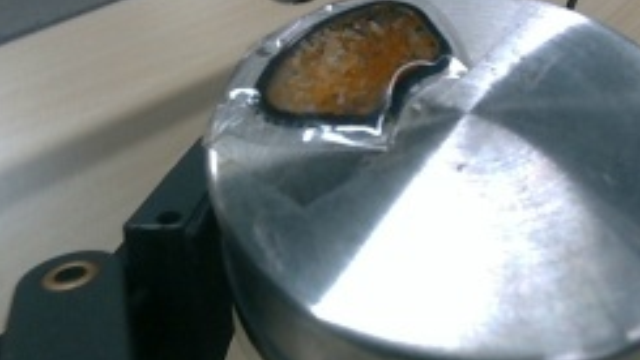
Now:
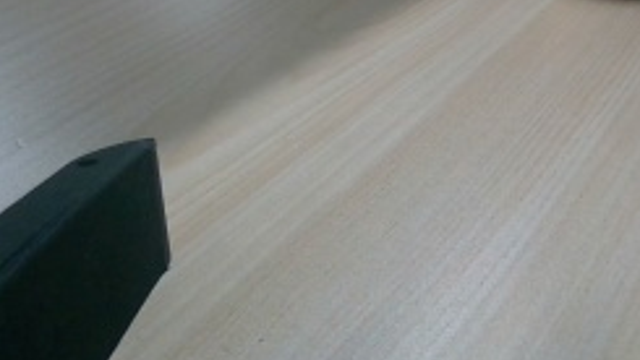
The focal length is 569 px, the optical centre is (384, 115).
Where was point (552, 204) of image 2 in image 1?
out of view
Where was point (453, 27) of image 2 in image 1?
hidden
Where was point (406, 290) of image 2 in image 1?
out of view
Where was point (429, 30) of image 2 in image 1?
hidden
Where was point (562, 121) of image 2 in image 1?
out of view
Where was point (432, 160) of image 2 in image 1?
out of view
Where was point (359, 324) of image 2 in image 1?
out of view
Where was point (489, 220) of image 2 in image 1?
out of view
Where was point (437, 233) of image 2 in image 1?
out of view
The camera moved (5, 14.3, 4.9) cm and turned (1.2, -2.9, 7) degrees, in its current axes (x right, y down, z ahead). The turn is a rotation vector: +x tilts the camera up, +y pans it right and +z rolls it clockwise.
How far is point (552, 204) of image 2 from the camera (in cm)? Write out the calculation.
Same point in image 1: out of view, so can't triangulate
Depth ≈ 18.4 cm
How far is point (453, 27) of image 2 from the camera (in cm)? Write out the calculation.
Same point in image 1: hidden, so can't triangulate
Depth ≈ 26.8 cm
